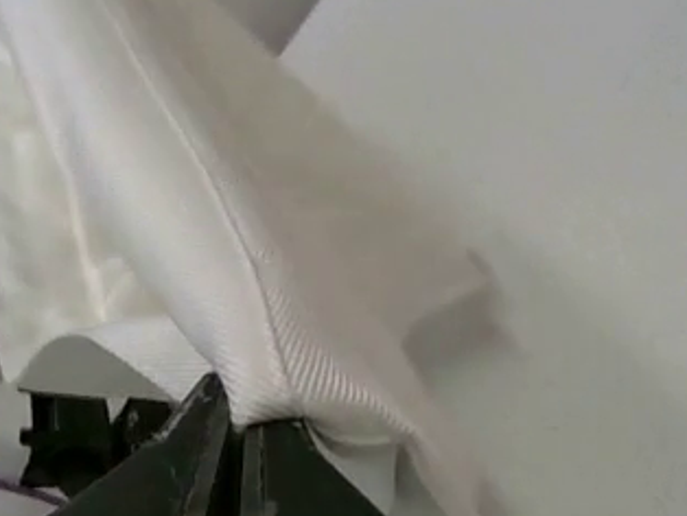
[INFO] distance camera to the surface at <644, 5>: 60.7 centimetres.
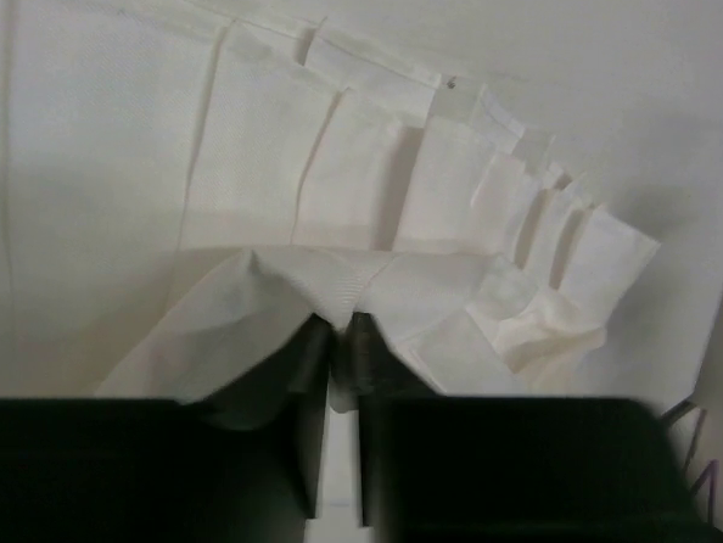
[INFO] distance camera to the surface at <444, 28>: 22.9 centimetres.
